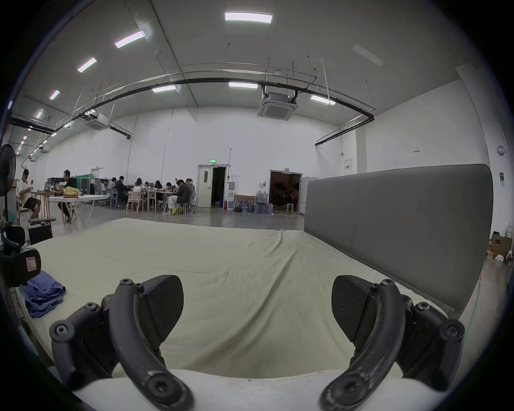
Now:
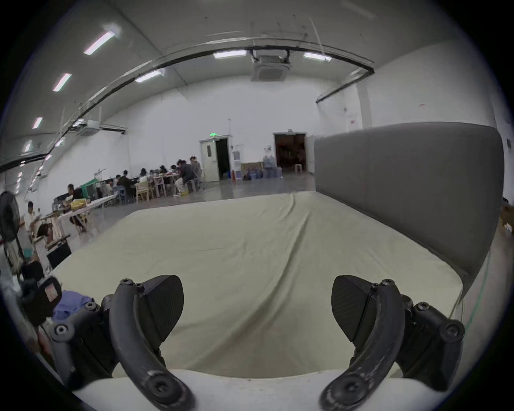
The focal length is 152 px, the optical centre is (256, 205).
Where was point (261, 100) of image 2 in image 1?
[264, 136]
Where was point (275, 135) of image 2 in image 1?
[272, 172]
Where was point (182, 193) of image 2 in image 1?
[172, 211]
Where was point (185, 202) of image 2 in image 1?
[173, 222]
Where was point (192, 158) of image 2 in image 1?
[188, 180]
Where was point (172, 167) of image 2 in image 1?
[167, 184]
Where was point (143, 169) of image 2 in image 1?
[139, 179]
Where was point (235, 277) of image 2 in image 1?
[213, 302]
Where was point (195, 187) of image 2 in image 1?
[185, 210]
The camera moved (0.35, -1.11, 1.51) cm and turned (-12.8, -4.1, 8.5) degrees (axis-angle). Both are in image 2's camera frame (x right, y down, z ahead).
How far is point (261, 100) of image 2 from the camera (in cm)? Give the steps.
Same point in image 1: (264, 136)
Lens distortion: too large to triangulate
Estimated depth: about 611.1 cm
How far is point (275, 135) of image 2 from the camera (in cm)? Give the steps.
Same point in image 1: (272, 172)
Lens distortion: too large to triangulate
Estimated depth: about 671.6 cm
